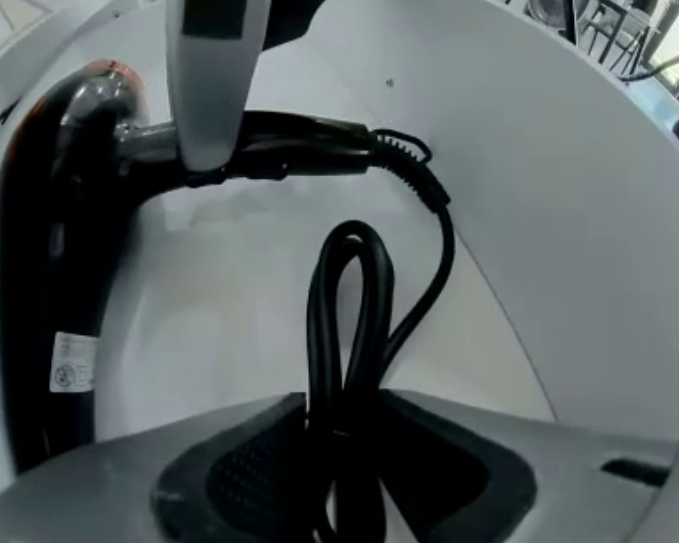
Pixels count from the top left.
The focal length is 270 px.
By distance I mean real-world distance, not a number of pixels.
* **the point at [440, 300] → the point at [121, 322] length:** 183 mm
* **the point at [440, 265] → the point at [523, 327] length:** 58 mm
* **the point at [440, 265] or the point at [330, 94] farther away:** the point at [330, 94]
* **the point at [392, 192] compared to the point at [440, 300], nearer:** the point at [440, 300]
* **camera depth of the point at [523, 327]:** 130 mm
* **measured depth of the point at [121, 322]:** 129 mm
* **point-to-point distance the point at [330, 94]–the point at [392, 192]:** 120 mm
